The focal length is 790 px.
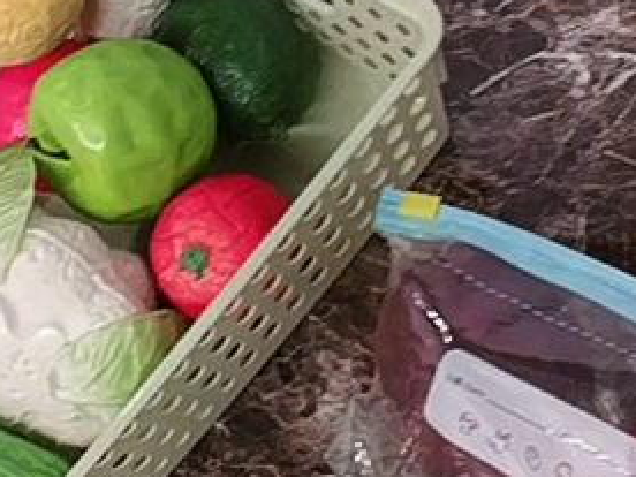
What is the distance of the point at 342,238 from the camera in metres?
0.321

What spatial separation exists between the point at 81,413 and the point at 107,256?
6.5cm

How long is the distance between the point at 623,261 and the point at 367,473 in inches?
5.30

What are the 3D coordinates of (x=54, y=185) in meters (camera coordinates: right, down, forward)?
(-0.108, -0.021, 0.311)

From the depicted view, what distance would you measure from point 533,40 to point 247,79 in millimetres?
138

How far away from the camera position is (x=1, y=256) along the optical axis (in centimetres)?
28.1

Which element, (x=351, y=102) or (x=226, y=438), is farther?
(x=351, y=102)

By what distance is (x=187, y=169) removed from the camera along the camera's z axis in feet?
1.020

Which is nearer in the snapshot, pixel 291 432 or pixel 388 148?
pixel 388 148

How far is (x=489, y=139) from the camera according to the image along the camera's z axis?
34.9 cm

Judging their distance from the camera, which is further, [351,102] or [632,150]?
[351,102]

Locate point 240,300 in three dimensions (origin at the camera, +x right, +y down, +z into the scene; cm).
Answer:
(-2.7, 2.2, 28.1)

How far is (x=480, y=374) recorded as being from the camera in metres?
0.234

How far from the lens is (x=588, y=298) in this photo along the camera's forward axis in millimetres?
237

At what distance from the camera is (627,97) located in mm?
335

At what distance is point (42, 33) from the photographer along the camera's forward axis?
310 millimetres

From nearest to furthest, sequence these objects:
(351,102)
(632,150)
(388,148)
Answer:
(388,148), (632,150), (351,102)

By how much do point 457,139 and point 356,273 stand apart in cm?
7.6

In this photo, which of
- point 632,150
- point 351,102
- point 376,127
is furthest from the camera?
point 351,102

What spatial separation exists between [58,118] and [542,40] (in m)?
0.223

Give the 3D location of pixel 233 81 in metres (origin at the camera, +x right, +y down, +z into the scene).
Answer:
(-0.036, -0.068, 0.335)

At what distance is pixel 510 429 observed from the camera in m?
0.230

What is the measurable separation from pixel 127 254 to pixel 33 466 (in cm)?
9.6
